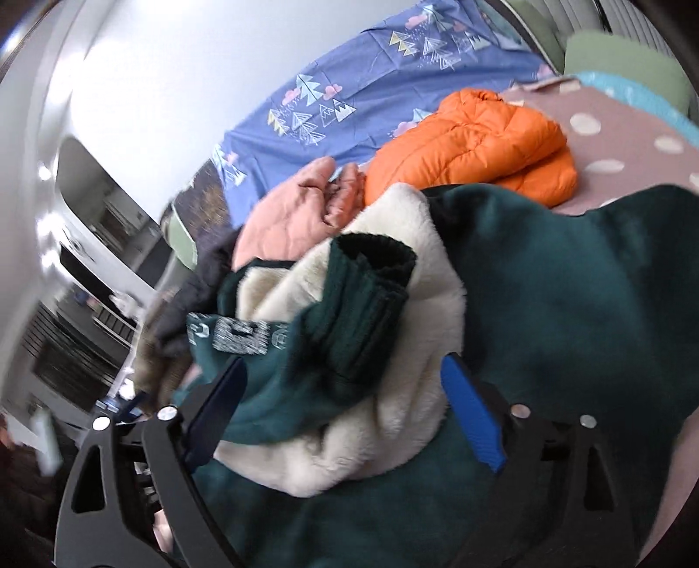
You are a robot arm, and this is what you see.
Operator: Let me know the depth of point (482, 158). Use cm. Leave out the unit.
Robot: 21.3
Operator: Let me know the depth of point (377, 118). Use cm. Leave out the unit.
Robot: 83.1
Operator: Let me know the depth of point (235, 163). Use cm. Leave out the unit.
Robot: 108.9
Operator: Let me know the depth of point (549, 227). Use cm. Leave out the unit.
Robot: 15.7
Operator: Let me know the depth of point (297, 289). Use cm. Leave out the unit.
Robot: 26.5
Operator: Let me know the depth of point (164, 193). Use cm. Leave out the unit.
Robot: 141.3
